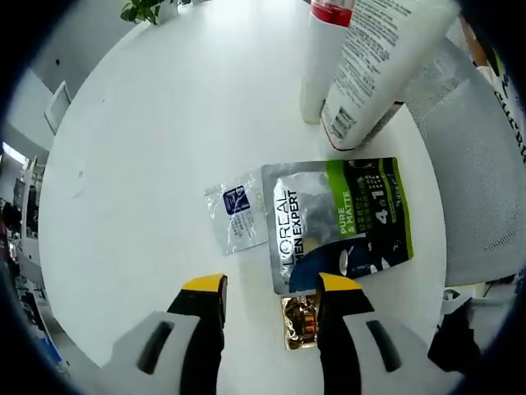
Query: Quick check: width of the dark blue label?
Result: Approx. 2.0 centimeters
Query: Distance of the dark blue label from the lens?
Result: Approx. 15.8 centimeters
